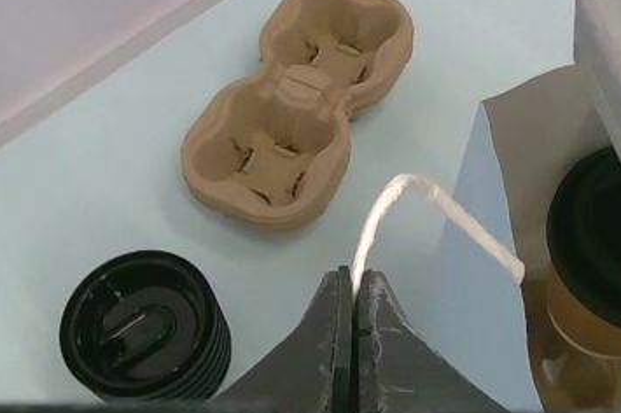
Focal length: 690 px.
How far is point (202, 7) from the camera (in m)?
0.617
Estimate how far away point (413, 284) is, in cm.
48.6
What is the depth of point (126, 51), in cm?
59.2
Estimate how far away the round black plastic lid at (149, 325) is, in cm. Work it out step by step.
Physical size ≈ 9.3 cm
Endpoints: (62, 325), (226, 325)
Size in pixels = 226 - 62 = 164 px
Distance from the camera = focal length · physical size / size in pixels = 690 · 9.3 / 164 = 39.1 cm
